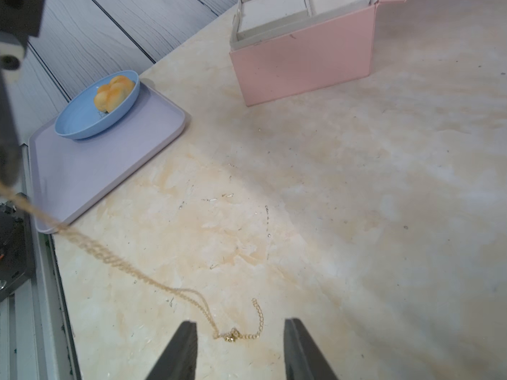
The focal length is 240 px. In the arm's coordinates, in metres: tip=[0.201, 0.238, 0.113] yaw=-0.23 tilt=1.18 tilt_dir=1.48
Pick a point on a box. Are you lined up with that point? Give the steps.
Box: pixel (329, 39)
Going straight down, the gripper lands at: (285, 358)
Offset right in the image ≈ 0.094 m
Offset up in the image ≈ 0.279 m
Image right, in the arm's axes = (cos(yaw), sin(yaw)) = (cos(-0.23), sin(-0.23)) = (0.974, -0.228)
Image up, in the arm's axes = (-sin(yaw), cos(yaw)) = (0.228, 0.974)
Move = offset right · image right + offset up · image up = 0.094 · (0.974, -0.228) + 0.279 · (0.228, 0.974) = (0.155, 0.250) m
New position = tip + move = (0.201, 0.238) + (0.155, 0.250) = (0.356, 0.488) m
Distance to move = √(0.155² + 0.250²) = 0.294 m
Lined up (within 0.02 m)? 0.294 ≥ 0.02, so no
